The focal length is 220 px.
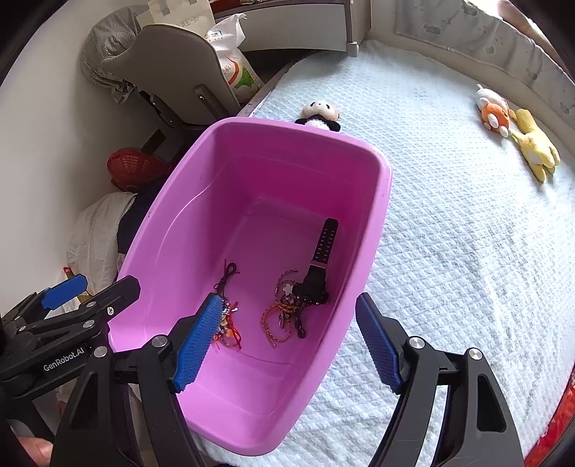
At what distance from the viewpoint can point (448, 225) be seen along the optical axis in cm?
34.5

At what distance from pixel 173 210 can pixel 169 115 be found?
692 mm

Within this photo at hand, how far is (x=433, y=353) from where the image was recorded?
6.8cm

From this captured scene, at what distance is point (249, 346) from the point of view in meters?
0.341

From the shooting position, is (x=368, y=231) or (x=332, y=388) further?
(x=332, y=388)

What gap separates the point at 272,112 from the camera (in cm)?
49.1

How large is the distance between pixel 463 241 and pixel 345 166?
0.294 m

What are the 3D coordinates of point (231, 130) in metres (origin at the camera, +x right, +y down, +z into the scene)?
(-0.078, -0.158, 0.270)

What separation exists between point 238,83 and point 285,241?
55.2 cm

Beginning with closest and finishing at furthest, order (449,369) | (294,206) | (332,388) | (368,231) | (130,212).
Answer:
(449,369)
(368,231)
(332,388)
(294,206)
(130,212)

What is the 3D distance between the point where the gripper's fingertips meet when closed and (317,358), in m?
0.065

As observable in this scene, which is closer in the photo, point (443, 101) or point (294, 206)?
point (294, 206)

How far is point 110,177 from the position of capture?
83.7cm

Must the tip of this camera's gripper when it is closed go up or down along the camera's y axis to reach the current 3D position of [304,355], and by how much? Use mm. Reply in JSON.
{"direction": "down", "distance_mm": 138}

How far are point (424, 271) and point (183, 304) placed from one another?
1.372 feet

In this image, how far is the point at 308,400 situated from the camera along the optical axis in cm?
15.0

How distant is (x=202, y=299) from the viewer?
0.374m

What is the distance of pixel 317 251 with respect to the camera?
31.7 centimetres

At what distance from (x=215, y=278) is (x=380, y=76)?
0.744 metres

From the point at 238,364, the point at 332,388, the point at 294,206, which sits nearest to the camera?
the point at 332,388

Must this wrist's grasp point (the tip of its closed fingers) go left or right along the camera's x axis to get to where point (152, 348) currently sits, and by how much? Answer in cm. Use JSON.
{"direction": "left", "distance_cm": 5.7}

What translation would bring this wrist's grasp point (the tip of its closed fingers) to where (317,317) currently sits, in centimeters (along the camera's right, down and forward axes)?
(4.4, 7.9, 20.9)

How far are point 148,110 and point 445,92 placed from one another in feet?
4.456

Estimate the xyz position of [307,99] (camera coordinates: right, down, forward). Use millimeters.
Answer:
(50, -386, 492)

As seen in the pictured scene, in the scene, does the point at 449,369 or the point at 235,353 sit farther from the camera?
the point at 235,353

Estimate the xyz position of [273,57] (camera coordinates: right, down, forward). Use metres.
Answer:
(-0.058, -0.712, 0.611)

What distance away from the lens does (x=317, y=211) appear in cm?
37.9
